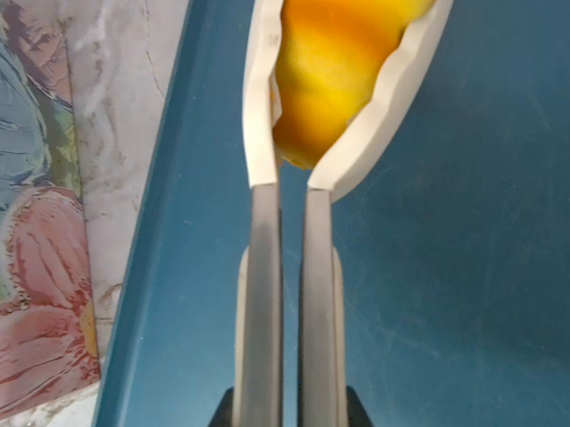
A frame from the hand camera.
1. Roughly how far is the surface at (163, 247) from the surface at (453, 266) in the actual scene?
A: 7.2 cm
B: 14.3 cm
B
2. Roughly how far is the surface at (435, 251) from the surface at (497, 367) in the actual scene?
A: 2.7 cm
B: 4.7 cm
B
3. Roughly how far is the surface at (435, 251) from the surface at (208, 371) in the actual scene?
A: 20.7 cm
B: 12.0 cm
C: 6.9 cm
B
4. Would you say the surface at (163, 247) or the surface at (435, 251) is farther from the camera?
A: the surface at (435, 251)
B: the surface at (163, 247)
B
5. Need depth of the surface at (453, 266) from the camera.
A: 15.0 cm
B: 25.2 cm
A
